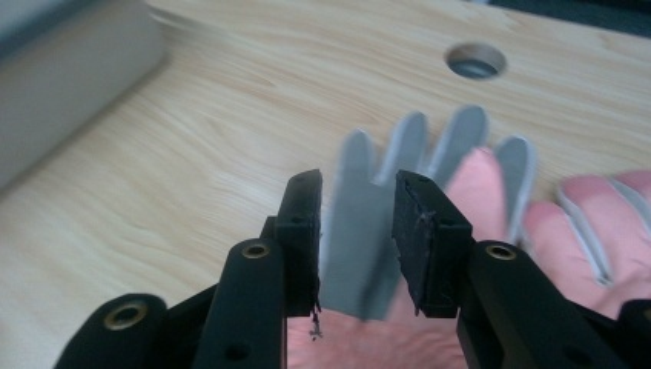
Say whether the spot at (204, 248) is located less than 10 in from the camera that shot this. Yes.
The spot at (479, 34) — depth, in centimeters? Roughly 30.1 cm.
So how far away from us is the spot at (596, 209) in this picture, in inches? Roughly 6.7 in.
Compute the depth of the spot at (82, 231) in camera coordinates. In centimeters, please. Roughly 22.6 cm.
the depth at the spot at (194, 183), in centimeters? Roughly 23.9 cm.
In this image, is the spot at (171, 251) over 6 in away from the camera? Yes.
